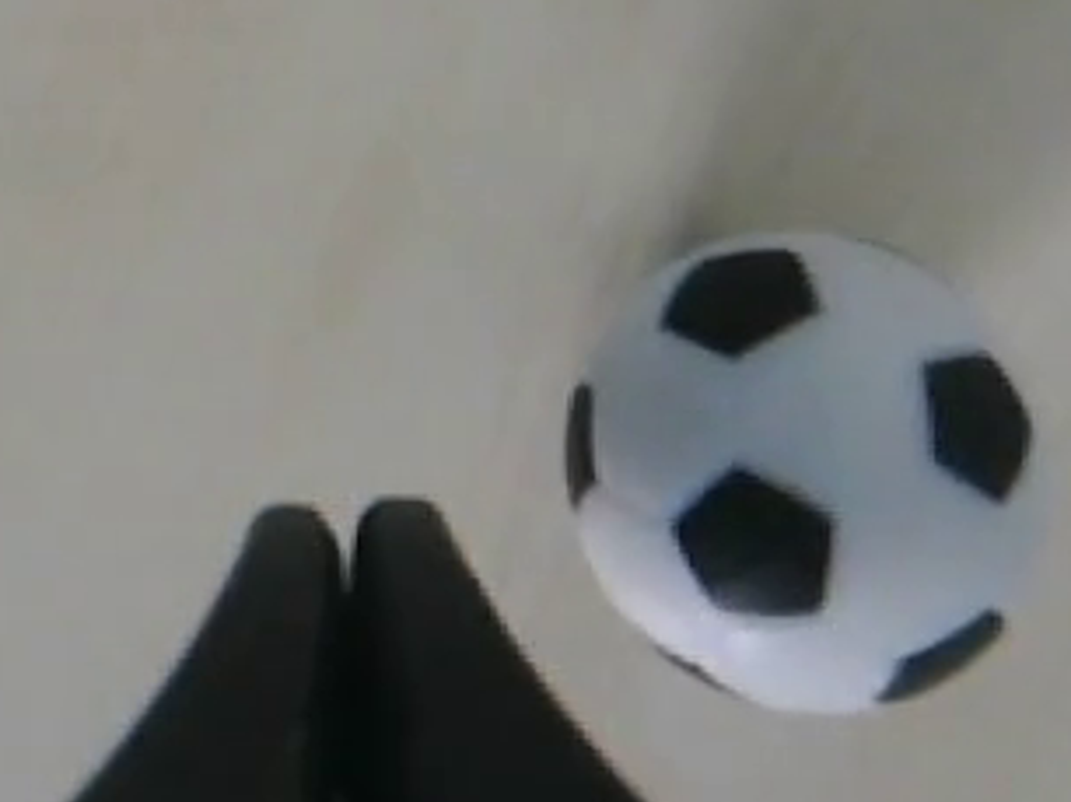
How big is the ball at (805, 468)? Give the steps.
True span ≈ 3.3 cm
Endpoints: (805, 236), (805, 712)
Span in the image = 712 − 236 = 476 px
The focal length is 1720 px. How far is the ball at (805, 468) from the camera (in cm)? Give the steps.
Distance = focal length × true span ÷ span in the image = 1720 × 3.3 ÷ 476 = 11.9 cm
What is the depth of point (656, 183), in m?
0.144
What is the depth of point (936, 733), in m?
0.160
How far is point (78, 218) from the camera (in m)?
0.141
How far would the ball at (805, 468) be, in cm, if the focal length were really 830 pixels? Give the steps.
Distance = focal length × true span ÷ span in the image = 830 × 3.3 ÷ 476 = 5.8 cm
